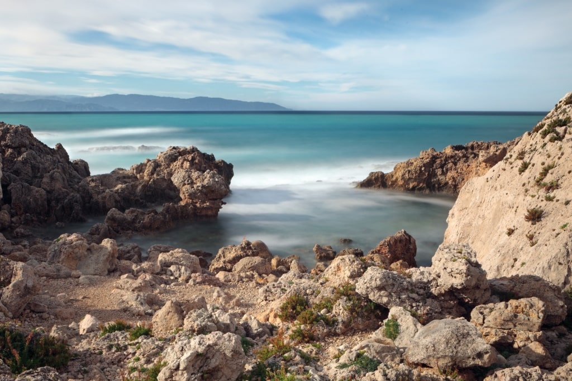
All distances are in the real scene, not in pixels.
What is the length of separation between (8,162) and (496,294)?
26.4 meters

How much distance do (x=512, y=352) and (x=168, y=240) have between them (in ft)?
57.5

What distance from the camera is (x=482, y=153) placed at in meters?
31.2

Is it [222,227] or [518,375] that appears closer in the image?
[518,375]

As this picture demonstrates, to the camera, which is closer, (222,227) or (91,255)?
(91,255)

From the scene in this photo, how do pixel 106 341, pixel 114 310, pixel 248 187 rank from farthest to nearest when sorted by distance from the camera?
pixel 248 187
pixel 114 310
pixel 106 341

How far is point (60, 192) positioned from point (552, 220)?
944 inches

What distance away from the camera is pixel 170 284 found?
13875 mm

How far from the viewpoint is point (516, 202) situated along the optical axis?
13172 mm

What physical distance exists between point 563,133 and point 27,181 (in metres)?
25.9

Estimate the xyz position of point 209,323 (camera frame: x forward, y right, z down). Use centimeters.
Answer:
(855, -148, 256)

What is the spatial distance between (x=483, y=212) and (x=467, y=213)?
0.93 m

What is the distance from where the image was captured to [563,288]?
1033 cm

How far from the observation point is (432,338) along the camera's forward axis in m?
7.45

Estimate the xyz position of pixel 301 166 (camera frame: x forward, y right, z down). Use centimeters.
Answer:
(5091, 182, -275)

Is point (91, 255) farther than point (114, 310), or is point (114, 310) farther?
point (91, 255)

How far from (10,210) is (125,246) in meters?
8.64

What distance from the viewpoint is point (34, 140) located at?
27.9 m

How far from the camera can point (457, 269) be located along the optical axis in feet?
30.7

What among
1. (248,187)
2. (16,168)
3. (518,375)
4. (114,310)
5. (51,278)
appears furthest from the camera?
(248,187)

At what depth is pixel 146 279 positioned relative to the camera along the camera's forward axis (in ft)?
44.1

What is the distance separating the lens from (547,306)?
8938 mm

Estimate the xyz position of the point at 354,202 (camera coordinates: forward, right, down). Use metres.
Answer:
(31.81, 4.90, 0.88)
